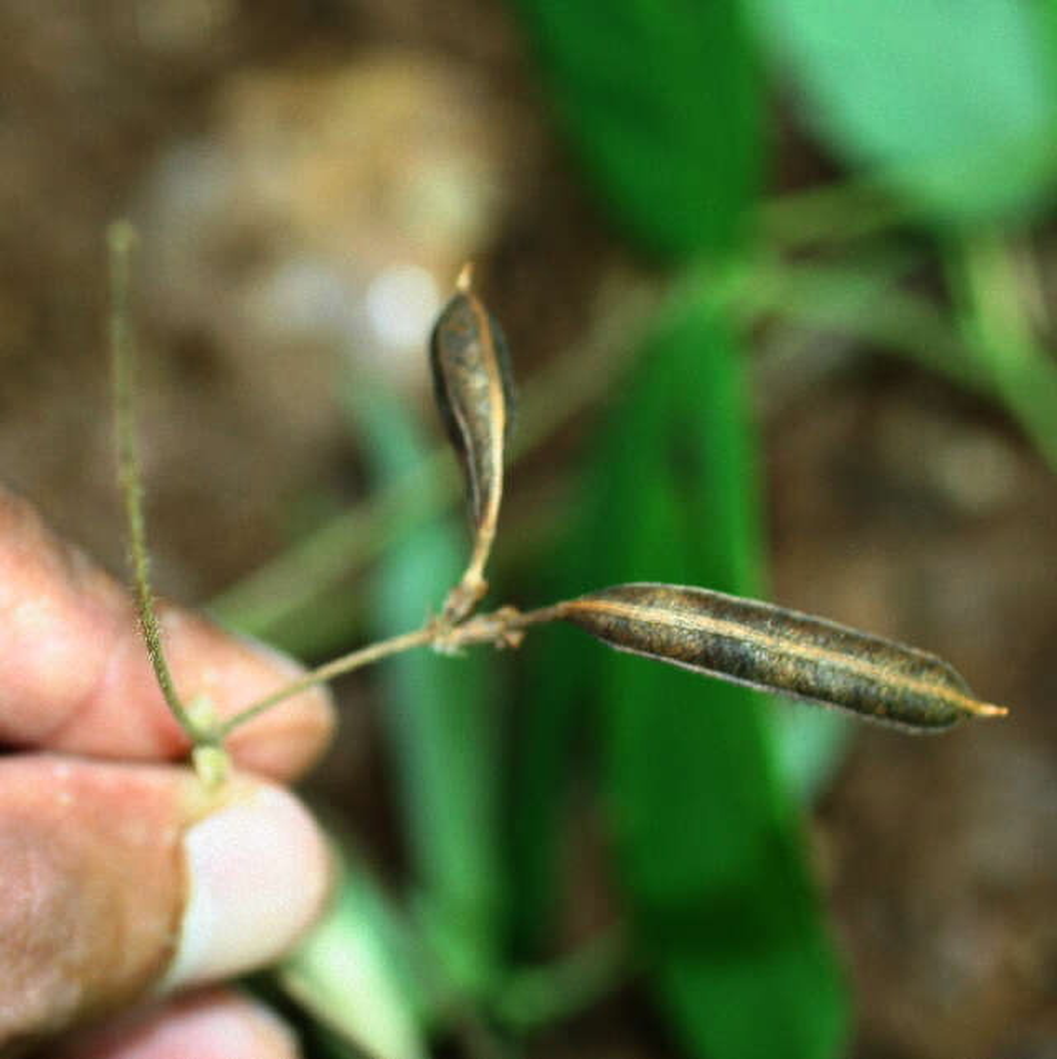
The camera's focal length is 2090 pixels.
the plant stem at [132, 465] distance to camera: 0.146 meters
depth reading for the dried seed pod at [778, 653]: 0.150 meters
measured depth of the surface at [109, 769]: 0.181 meters
